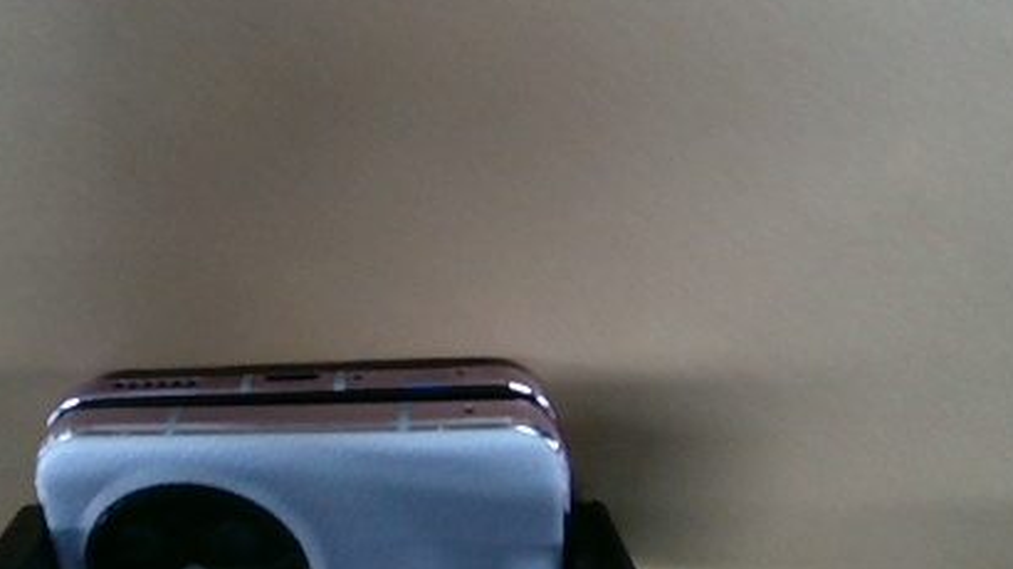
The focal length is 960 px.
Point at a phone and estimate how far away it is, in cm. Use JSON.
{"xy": [310, 552], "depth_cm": 13.0}
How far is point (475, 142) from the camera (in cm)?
12.0
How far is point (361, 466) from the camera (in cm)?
12.6
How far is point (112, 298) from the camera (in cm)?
13.4
